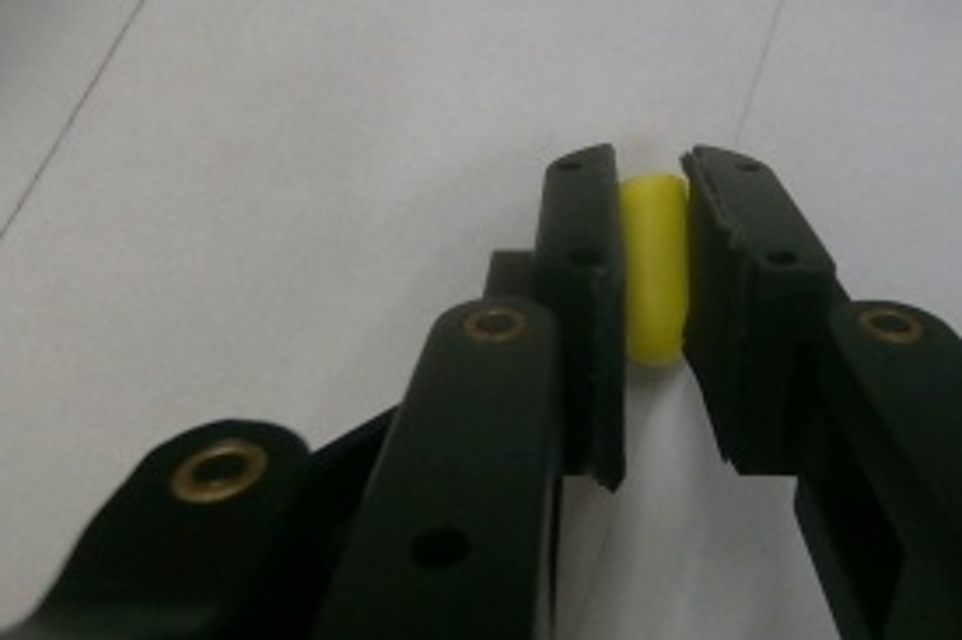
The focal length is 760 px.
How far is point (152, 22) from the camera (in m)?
0.114
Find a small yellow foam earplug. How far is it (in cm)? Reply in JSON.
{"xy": [652, 197], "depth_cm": 9.4}
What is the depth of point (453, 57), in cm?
11.8
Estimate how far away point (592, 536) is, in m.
0.102
